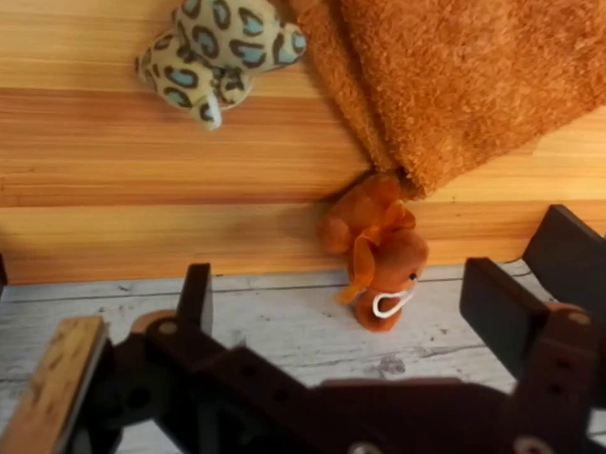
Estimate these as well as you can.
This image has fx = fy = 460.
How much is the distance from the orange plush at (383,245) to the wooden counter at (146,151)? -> 12.3 cm
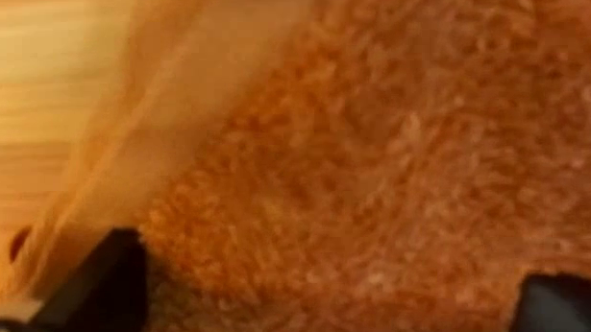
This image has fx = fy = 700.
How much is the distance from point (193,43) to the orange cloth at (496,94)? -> 5.1 cm
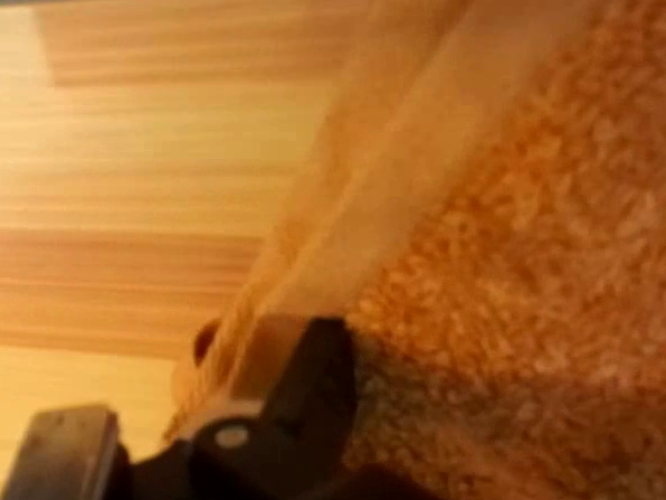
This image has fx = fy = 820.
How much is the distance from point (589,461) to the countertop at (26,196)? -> 12.1 cm
